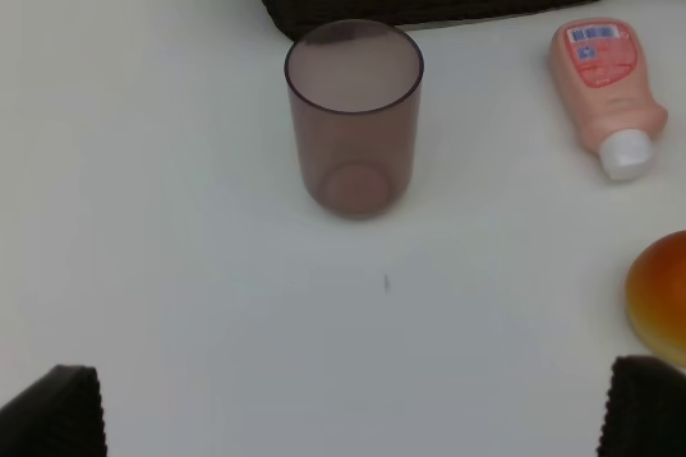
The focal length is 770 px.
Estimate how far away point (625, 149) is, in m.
0.424
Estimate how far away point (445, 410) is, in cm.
36.7
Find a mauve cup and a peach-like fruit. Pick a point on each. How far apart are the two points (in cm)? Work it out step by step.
Mauve cup: at (354, 118), depth: about 35.8 cm
Peach-like fruit: at (684, 296), depth: about 35.0 cm
Offset in the image plane: about 16.8 cm
Depth offset = 35.8 - 35.0 = 0.8 cm
Total distance = sqrt(offset in the image plane^2 + depth offset^2) = sqrt(16.8^2 + 0.8^2) = 16.8 cm
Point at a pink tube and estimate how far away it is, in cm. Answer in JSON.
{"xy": [606, 91], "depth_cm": 44.4}
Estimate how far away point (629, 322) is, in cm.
39.2
